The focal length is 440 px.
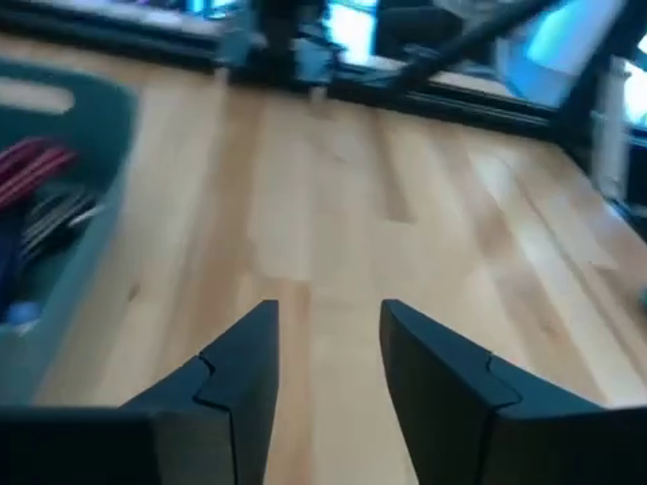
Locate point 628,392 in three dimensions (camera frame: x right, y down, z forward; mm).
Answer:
(186, 92, 277)

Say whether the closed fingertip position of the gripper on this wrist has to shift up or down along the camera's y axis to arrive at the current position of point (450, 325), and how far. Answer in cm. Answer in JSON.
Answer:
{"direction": "down", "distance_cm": 3.3}

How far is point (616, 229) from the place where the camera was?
1.417ft

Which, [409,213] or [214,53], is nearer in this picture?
[409,213]

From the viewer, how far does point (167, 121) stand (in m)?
0.389

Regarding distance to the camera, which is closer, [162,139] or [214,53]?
[162,139]

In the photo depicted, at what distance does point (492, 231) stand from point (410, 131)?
16.9 centimetres

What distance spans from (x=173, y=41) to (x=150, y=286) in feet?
1.200

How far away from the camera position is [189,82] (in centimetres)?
45.9

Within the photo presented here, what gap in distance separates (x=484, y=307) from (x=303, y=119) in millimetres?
265

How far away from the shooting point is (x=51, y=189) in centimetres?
26.3

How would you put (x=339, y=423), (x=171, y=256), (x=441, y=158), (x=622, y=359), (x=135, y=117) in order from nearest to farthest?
(x=339, y=423), (x=135, y=117), (x=171, y=256), (x=622, y=359), (x=441, y=158)

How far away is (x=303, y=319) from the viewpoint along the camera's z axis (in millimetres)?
257

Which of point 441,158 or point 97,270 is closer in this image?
point 97,270

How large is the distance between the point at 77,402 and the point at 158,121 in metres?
0.270

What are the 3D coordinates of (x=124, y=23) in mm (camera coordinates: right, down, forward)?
(-236, -260, 501)

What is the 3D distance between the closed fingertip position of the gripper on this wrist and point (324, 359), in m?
0.138

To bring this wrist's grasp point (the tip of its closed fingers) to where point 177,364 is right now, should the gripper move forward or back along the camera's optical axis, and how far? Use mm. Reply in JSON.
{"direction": "forward", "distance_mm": 106}

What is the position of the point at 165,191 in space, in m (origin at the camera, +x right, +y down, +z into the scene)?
(-0.117, -0.037, 0.314)

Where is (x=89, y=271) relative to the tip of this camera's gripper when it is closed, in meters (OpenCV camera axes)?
(-0.128, -0.005, 0.116)

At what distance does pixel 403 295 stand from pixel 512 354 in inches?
2.94

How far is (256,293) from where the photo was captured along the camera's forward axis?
0.264m

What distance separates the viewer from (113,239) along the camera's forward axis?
0.268m

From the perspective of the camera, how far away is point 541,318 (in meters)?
0.309

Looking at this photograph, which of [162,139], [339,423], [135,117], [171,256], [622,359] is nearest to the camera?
[339,423]

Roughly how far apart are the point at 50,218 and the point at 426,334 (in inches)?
9.48

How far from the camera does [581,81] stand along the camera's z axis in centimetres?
52.5
